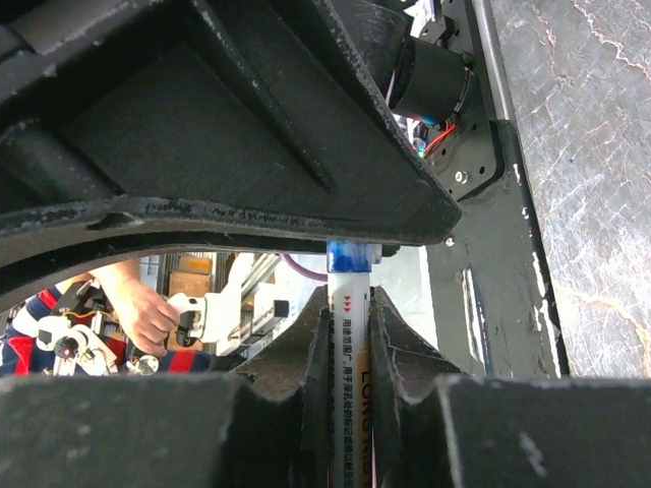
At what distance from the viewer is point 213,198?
3.64 inches

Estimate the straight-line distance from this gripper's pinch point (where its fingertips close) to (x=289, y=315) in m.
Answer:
0.596

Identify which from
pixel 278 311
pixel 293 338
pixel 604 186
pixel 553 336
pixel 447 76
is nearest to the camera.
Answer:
pixel 293 338

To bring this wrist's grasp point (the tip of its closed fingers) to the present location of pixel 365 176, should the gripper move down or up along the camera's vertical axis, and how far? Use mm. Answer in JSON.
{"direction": "up", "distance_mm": 33}

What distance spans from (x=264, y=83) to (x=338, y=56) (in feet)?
0.062

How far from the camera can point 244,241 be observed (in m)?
0.122

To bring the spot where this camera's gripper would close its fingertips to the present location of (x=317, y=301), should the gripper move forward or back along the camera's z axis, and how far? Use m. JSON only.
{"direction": "back", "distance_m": 0.022}

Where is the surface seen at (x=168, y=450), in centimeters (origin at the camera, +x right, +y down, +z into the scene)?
(-1.1, 1.5, 3.2)

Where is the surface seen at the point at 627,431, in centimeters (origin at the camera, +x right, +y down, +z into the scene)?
(2.2, 1.4, 3.0)

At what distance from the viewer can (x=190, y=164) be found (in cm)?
9.1

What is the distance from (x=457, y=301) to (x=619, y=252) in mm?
137

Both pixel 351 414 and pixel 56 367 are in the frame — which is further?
pixel 56 367

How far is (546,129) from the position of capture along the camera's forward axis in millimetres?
289

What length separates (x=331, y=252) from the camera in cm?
11.6

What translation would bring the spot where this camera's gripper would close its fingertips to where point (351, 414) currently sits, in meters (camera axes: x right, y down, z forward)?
(-0.003, 0.025, -0.041)

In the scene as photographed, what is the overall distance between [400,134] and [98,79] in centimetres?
6.5

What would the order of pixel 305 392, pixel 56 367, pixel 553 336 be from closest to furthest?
pixel 305 392 < pixel 553 336 < pixel 56 367

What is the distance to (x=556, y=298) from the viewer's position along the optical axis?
26.6 cm

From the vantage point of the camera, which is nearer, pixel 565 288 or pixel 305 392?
pixel 305 392

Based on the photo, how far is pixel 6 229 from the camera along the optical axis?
0.235 feet

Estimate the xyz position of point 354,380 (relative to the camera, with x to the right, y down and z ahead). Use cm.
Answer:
(0.7, 3.4, 11.0)

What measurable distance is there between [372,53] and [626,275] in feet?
0.690

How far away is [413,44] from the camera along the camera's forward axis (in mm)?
336

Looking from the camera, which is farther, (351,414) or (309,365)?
(351,414)

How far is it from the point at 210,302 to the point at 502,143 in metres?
0.781

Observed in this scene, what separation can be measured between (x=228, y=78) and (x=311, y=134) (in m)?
0.021

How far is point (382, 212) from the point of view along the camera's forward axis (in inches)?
4.15
